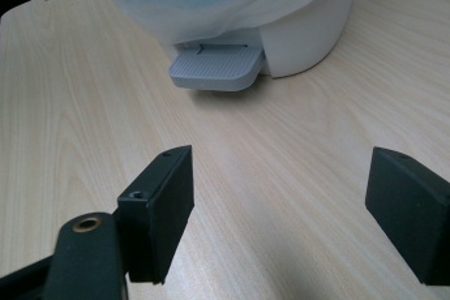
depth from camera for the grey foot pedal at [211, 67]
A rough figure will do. 20 cm.
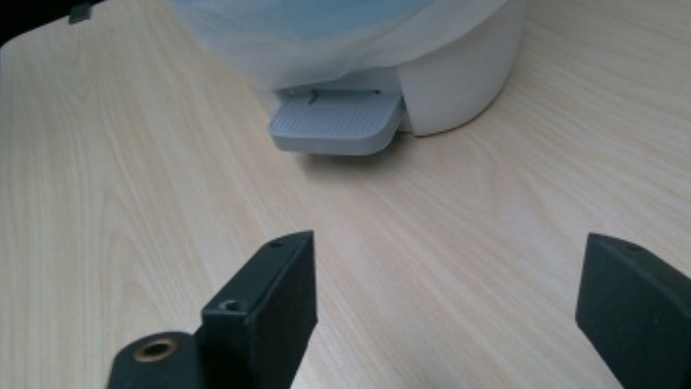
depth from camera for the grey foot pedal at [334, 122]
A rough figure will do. 21 cm.
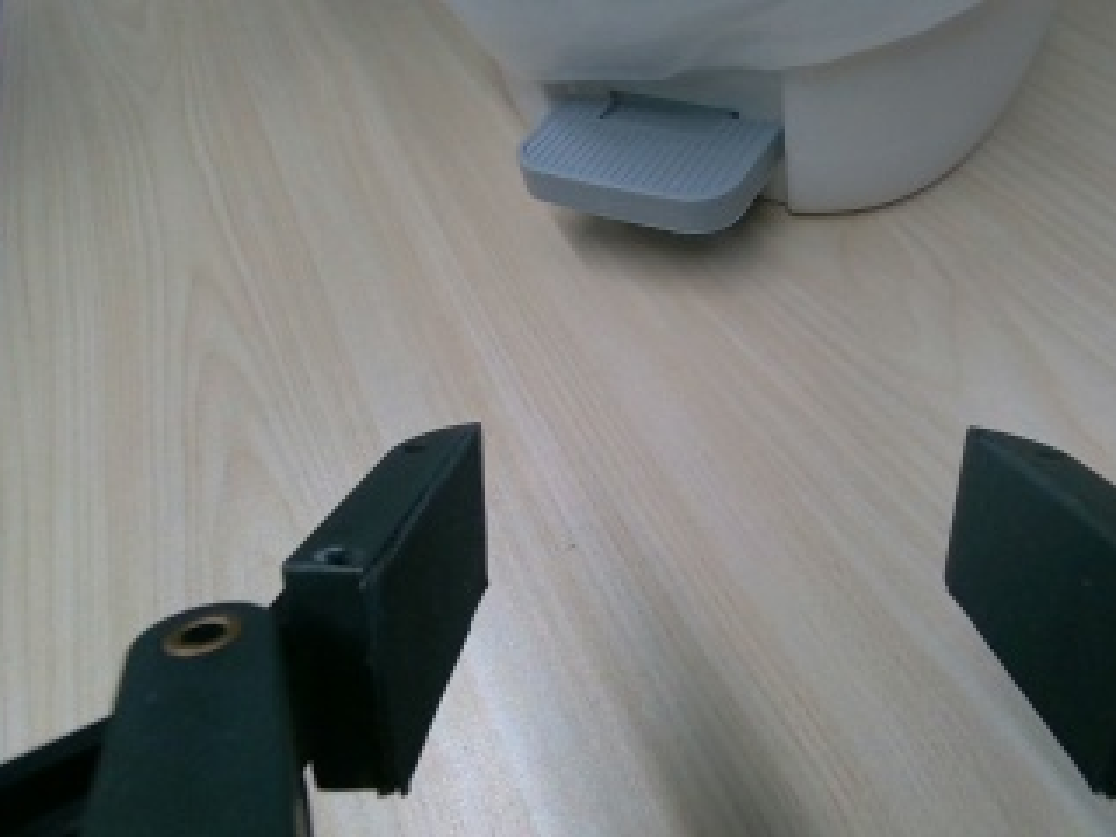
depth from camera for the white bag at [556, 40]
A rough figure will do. 18 cm.
